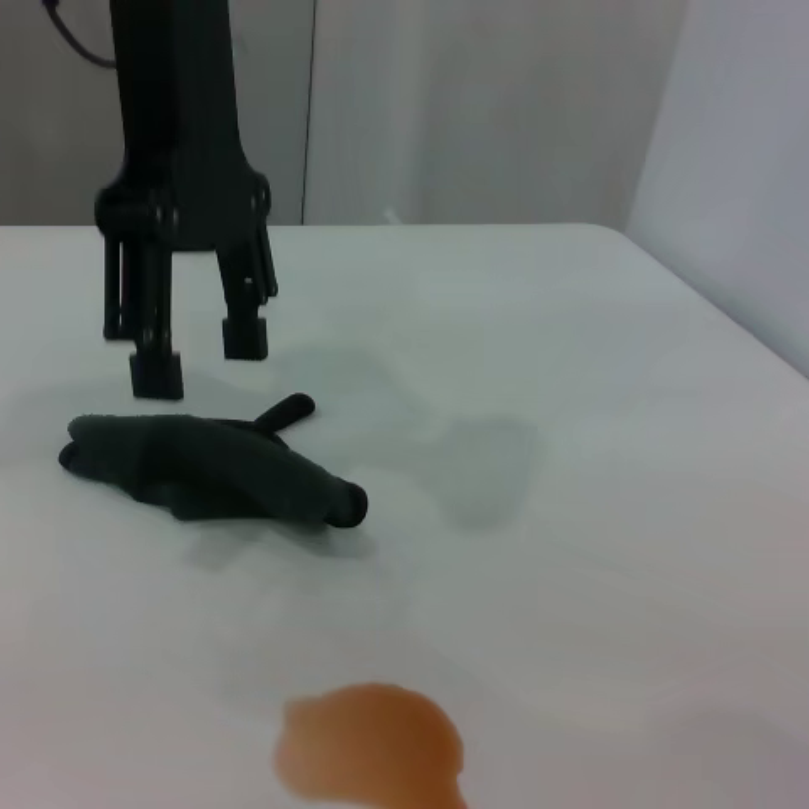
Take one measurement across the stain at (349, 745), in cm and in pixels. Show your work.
Physical span ≈ 6.5 cm
Edges: (277, 745), (462, 745)
Span in pixels = 462 - 277 = 185 px
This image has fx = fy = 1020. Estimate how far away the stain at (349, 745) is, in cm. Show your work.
Depth = focal length * physical span / span in pixels = 1020 * 6.5 / 185 = 35.8 cm
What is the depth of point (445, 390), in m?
0.573
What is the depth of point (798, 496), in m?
0.519
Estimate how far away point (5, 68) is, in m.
1.346
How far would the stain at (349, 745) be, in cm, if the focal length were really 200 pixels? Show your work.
Depth = focal length * physical span / span in pixels = 200 * 6.5 / 185 = 7.0 cm
